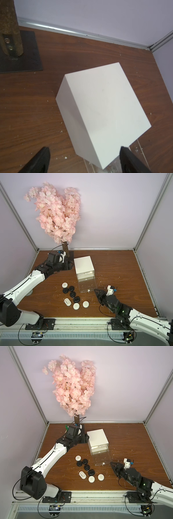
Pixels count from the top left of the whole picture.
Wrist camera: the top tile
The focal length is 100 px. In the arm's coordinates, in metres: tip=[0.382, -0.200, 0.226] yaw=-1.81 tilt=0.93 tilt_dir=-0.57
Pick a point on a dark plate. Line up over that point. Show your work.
Dark plate: pixel (11, 50)
Spot straight below the gripper: (53, 139)
Error right in the picture: about -0.143 m
Error up in the picture: about 0.213 m
Picture right, in the arm's axes = (cos(yaw), sin(yaw)) = (cos(-1.81), sin(-1.81)) = (-0.237, -0.972)
Picture up, in the arm's axes = (-sin(yaw), cos(yaw)) = (0.972, -0.237)
Move = error right * picture right + error up * picture up = -0.143 * (-0.237, -0.972) + 0.213 * (0.972, -0.237) = (0.241, 0.089) m
Target = tip + move = (0.382, -0.200) + (0.241, 0.089) = (0.623, -0.111) m
Length of the move = sqrt(0.241^2 + 0.089^2) = 0.257 m
Lined up before the move (within 0.02 m)? 0.257 >= 0.02, so no
